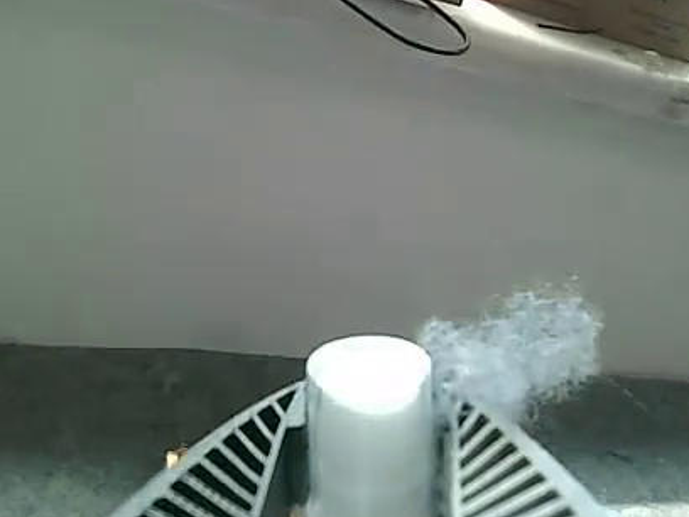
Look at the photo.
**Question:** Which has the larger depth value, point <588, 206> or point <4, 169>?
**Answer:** point <588, 206>

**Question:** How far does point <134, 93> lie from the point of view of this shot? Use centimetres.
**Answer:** 41.7

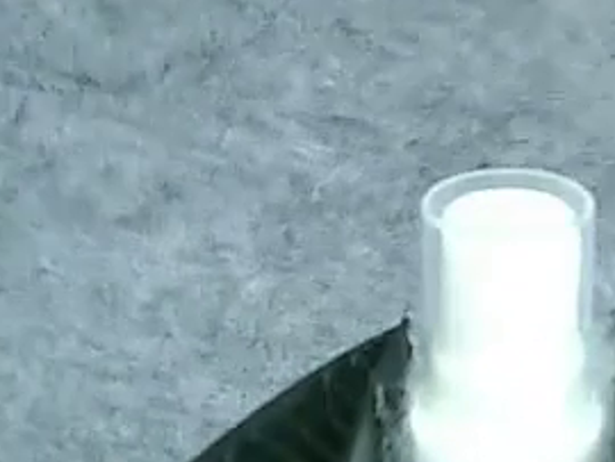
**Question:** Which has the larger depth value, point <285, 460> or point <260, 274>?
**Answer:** point <260, 274>

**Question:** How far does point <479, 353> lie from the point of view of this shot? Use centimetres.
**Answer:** 11.9

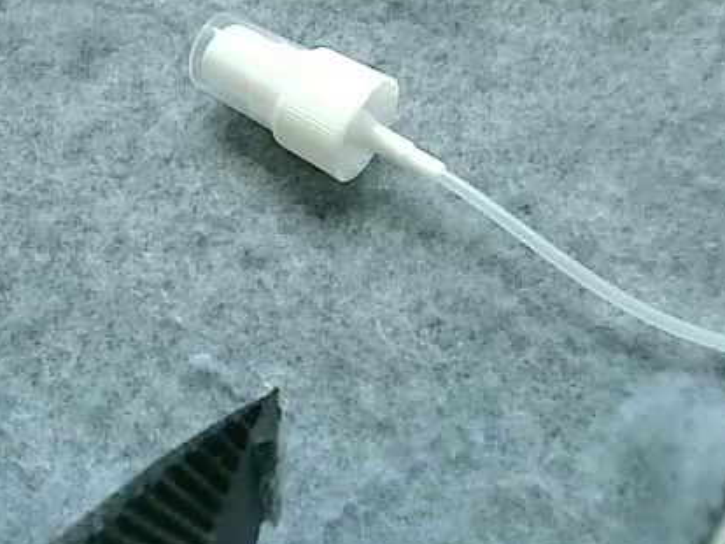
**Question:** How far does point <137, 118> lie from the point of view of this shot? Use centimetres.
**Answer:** 17.8

